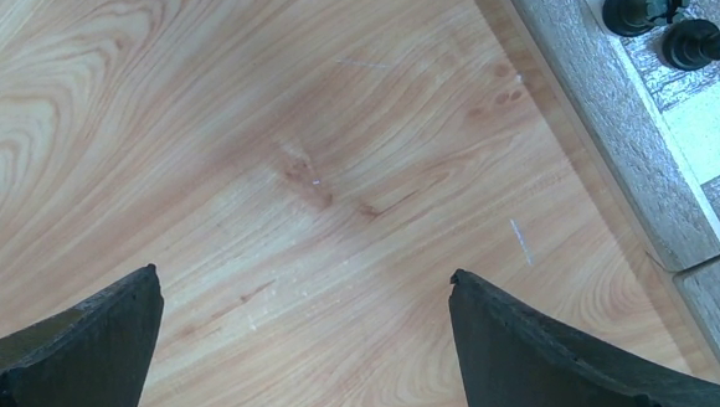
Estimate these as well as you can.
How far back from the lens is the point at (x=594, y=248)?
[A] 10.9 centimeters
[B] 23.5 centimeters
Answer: [B] 23.5 centimeters
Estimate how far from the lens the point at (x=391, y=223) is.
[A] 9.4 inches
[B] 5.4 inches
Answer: [A] 9.4 inches
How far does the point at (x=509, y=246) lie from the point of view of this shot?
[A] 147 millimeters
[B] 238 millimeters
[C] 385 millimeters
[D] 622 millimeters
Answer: [B] 238 millimeters
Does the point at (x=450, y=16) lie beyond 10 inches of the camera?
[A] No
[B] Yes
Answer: [A] No
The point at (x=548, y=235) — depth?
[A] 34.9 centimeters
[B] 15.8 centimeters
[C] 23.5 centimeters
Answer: [C] 23.5 centimeters
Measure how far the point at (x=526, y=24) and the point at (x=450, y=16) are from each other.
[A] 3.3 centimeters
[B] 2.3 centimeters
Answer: [A] 3.3 centimeters
